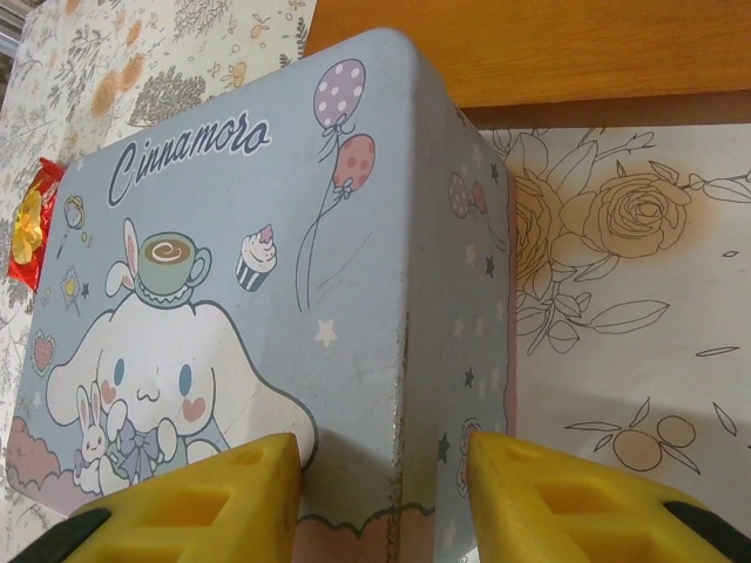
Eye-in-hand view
Prompt: Quick one: in the hand's frame, is the Cinnamoroll tin at pixel column 235, row 270 up or down from the tool line, and how far? Use a full sentence.
Response: Aligning the fingers with the Cinnamoroll tin at pixel column 235, row 270, as seen in the wrist camera, takes a vertical move of 2.7 cm up.

Prompt: how much left or right till im lined up with the Cinnamoroll tin at pixel column 235, row 270
Use a full sentence.
Response: I need to move sideways to line up with the Cinnamoroll tin at pixel column 235, row 270, and the move is 3.6 cm left.

Prompt: how far forward along the gripper's axis is the Cinnamoroll tin at pixel column 235, row 270 relative to the finger tips
Use a full sentence.
Response: To be level with the Cinnamoroll tin at pixel column 235, row 270, the gripper must still advance 3.2 cm.

